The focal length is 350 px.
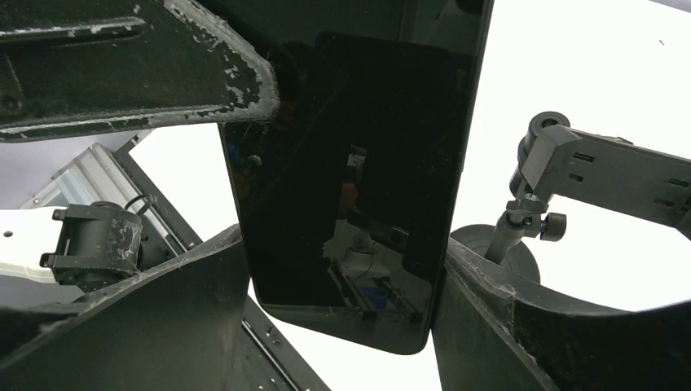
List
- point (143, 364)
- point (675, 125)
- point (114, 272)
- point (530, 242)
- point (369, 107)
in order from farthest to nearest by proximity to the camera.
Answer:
1. point (675, 125)
2. point (530, 242)
3. point (114, 272)
4. point (369, 107)
5. point (143, 364)

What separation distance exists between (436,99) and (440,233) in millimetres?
39

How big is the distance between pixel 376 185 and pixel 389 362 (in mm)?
332

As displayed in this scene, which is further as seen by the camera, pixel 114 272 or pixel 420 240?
pixel 114 272

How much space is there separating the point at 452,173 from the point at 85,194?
646 mm

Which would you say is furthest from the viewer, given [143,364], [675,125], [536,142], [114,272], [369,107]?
[675,125]

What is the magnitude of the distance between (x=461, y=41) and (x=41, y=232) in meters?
0.416

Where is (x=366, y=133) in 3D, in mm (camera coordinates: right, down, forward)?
(6, -16, 94)

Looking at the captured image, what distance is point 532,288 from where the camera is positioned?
85mm

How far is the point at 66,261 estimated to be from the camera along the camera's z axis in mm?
331

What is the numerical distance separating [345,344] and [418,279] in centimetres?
31.5

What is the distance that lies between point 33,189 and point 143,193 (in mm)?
207

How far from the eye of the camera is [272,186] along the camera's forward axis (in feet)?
0.348

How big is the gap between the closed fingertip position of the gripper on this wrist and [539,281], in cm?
32.0

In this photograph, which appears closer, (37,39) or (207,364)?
(37,39)

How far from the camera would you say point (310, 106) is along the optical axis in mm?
93

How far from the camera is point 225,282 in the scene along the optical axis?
4.48 inches

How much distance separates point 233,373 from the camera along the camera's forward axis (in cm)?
39.6

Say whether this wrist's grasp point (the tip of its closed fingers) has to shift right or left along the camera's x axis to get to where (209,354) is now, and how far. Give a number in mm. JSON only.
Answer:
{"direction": "left", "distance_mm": 36}

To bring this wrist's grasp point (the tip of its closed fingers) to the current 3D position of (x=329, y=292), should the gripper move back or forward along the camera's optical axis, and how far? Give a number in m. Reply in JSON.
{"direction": "back", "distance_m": 0.032}

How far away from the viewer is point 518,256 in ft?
1.275

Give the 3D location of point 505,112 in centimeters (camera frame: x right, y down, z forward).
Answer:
(22.5, -11.3, 48.3)

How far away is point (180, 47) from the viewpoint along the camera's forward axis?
81 millimetres

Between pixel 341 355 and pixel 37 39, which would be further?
pixel 341 355

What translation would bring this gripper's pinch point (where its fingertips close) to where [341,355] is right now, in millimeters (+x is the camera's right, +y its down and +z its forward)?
(1, 160, 236)

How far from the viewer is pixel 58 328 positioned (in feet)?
0.154

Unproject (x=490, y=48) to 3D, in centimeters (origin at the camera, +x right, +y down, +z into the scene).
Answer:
(22.7, -22.5, 53.8)
